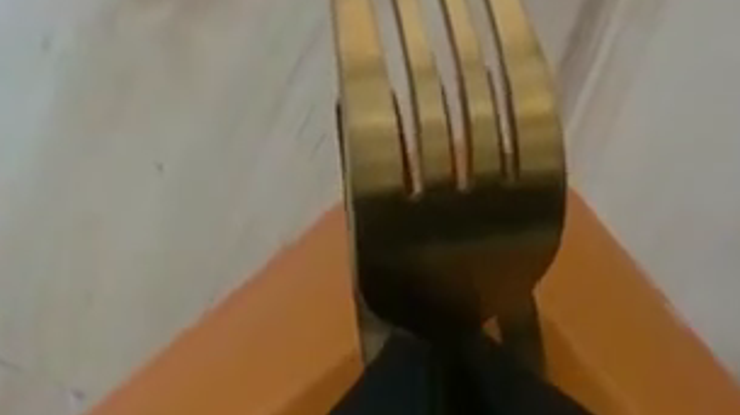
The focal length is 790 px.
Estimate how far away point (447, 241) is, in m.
0.10
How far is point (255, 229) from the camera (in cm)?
17.8
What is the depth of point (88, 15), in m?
0.19
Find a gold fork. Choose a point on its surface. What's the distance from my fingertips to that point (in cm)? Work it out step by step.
Where the fingertips would meet: at (443, 365), depth ~ 11.0 cm
Gold fork: at (452, 197), depth ~ 9.3 cm
Forward = object depth - fingertip depth = 9.3 - 11.0 = -1.7 cm
Right of the fingertips ~ 0.0 cm
Down from the fingertips ~ -2.3 cm
Distance = sqrt(forward**2 + right**2 + down**2) = sqrt((-1.7)**2 + 0.0**2 + (-2.3)**2) = 2.9 cm
